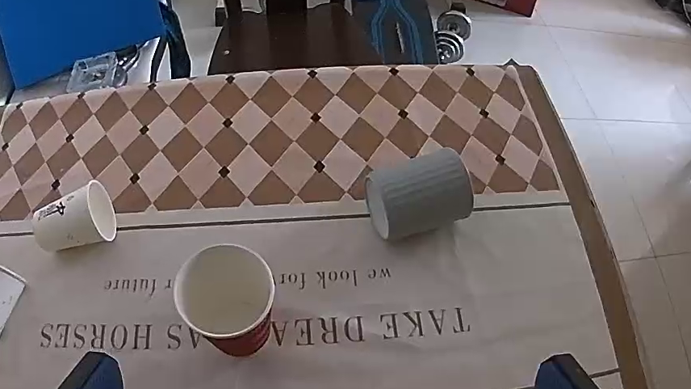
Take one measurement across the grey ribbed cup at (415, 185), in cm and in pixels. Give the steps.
Actual size ≈ 7.6 cm
Edges: (408, 162), (430, 228)
Size in the image = √((430 − 408)² + (228 − 162)²) = 70 px
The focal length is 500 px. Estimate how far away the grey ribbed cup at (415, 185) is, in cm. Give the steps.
Distance from the camera = focal length × actual size / size in the image = 500 × 7.6 / 70 = 54.3 cm
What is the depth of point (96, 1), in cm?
109.5
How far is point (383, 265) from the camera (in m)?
0.555
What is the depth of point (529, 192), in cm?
61.0
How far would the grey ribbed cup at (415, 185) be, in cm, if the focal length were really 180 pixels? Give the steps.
Distance from the camera = focal length × actual size / size in the image = 180 × 7.6 / 70 = 19.5 cm
